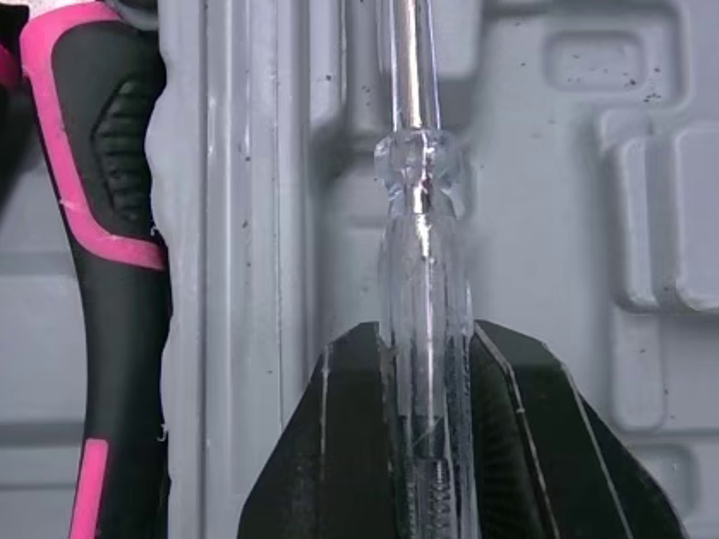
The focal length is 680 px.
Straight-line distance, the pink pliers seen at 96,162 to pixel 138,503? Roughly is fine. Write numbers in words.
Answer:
five centimetres
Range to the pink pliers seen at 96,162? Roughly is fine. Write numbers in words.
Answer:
eleven centimetres
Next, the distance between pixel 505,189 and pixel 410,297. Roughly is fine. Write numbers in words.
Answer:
four centimetres
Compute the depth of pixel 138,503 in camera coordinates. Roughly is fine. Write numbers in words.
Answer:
ten centimetres
